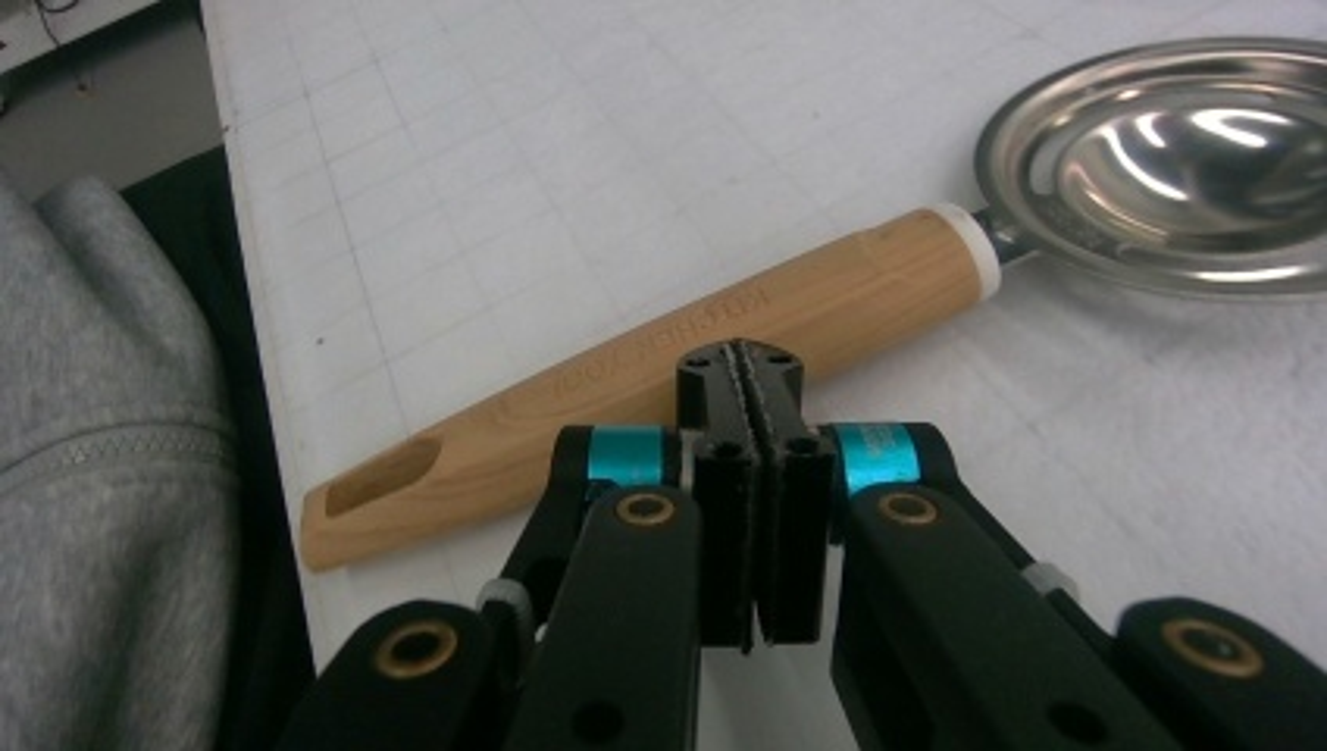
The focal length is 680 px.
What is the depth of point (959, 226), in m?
0.117
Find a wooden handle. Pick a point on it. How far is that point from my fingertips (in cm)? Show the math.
Where the fingertips would meet: pixel (716, 414), depth: about 11.2 cm
Wooden handle: pixel (658, 377), depth: about 10.1 cm
Forward = object depth - fingertip depth = 10.1 - 11.2 = -1.1 cm
Right of the fingertips: about -0.9 cm
Down from the fingertips: about -0.6 cm
Straight-line distance = sqrt(forward^2 + right^2 + down^2) = sqrt((-1.1)^2 + (-0.9)^2 + (-0.6)^2) = 1.5 cm
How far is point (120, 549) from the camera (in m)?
0.184
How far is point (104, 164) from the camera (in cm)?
140.8
